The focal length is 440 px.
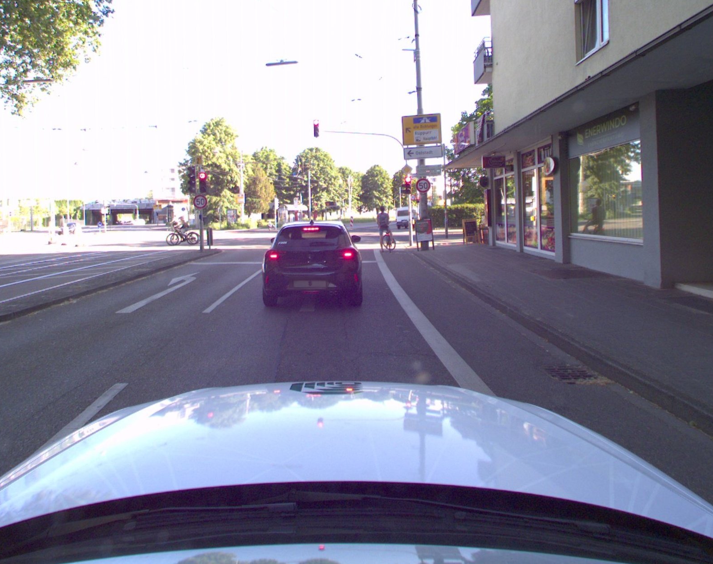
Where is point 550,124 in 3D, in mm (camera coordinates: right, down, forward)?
(4282, -3474, 9720)

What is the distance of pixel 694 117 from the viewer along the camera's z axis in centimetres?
715

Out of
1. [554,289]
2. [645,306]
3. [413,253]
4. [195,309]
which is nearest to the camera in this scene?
[645,306]

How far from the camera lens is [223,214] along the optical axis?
5761cm

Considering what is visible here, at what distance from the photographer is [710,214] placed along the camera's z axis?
24.3ft

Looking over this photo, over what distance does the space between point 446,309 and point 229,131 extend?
56.6 meters

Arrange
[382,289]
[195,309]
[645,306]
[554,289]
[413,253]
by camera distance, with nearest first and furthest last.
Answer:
1. [645,306]
2. [195,309]
3. [554,289]
4. [382,289]
5. [413,253]

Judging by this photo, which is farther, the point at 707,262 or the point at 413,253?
the point at 413,253

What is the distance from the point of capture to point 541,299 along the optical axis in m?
7.19

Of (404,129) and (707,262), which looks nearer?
(707,262)

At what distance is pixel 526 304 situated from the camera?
273 inches

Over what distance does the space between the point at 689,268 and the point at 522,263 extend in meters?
3.86

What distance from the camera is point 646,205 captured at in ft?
25.2

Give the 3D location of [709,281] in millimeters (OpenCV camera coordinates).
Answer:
(5515, -74, 7476)

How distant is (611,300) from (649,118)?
3.10 metres

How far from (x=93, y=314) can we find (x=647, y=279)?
914 cm

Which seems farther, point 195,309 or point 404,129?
point 404,129

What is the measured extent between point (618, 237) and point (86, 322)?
958 cm

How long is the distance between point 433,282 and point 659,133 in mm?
4825

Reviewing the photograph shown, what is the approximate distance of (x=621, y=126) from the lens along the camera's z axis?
8.41m

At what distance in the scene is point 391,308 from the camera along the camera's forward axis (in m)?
7.36

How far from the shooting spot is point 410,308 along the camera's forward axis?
739cm

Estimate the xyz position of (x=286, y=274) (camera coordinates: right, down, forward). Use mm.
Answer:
(-1164, -138, 7046)
